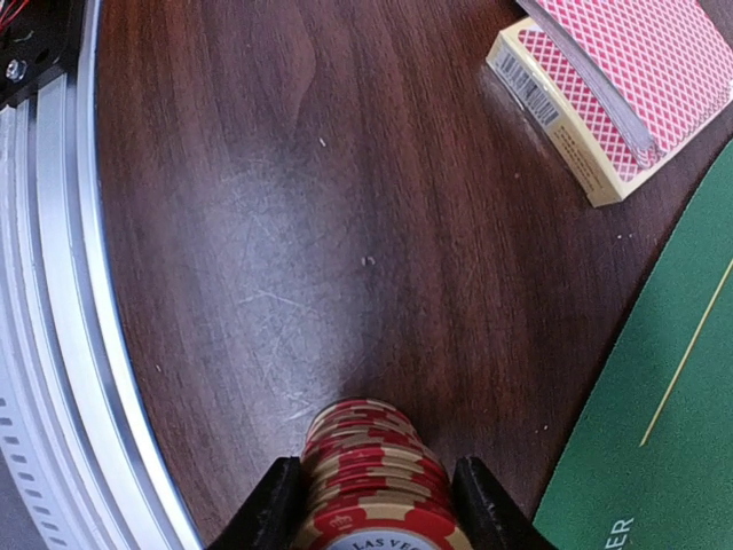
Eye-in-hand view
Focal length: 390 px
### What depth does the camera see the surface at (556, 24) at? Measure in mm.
I'd say 85 millimeters.

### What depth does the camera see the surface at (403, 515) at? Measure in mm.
I'd say 63 millimeters.

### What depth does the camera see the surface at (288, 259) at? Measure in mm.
I'd say 125 millimeters.

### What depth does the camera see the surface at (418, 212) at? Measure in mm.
I'd say 122 millimeters.

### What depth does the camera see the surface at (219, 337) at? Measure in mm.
I'd say 127 millimeters.

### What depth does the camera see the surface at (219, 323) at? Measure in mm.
I'd say 127 millimeters.

